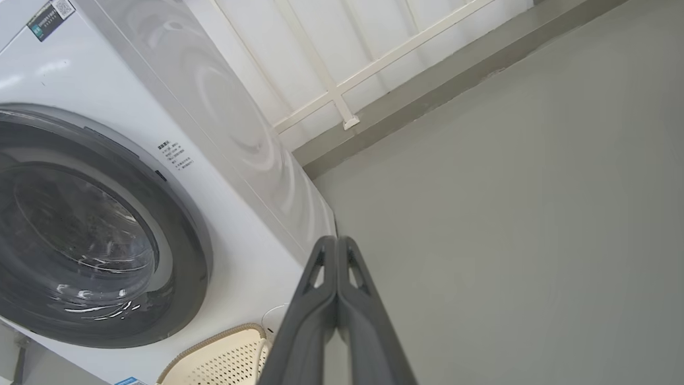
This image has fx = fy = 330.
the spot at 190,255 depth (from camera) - 48.4 centimeters
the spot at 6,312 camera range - 51.8 centimeters
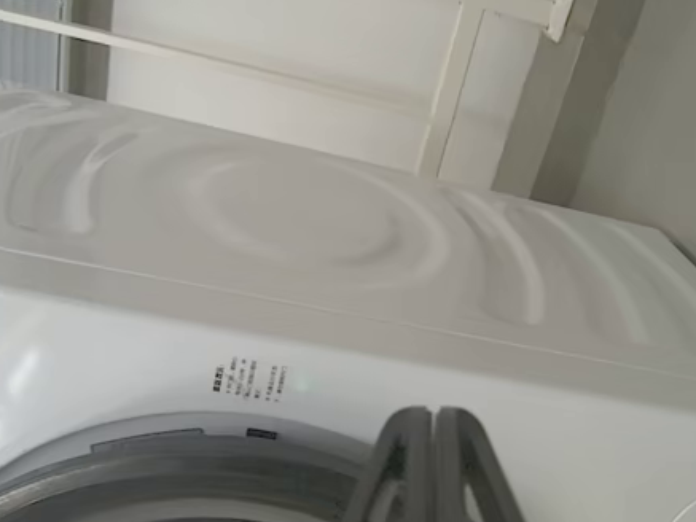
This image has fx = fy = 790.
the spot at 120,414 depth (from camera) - 51.4 centimeters
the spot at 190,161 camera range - 71.2 centimeters
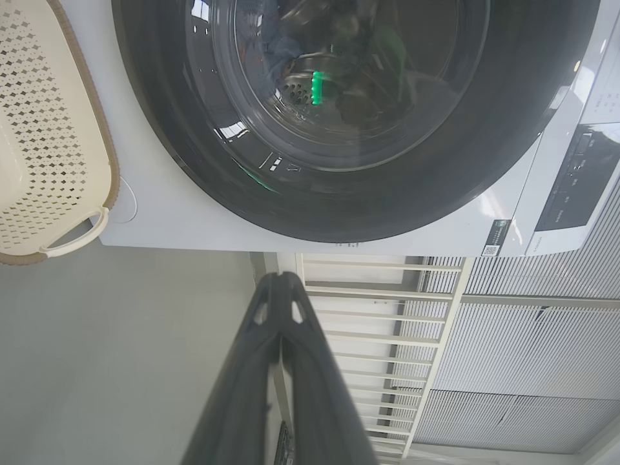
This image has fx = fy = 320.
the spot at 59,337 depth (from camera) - 48.2 centimeters
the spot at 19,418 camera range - 40.8 centimeters
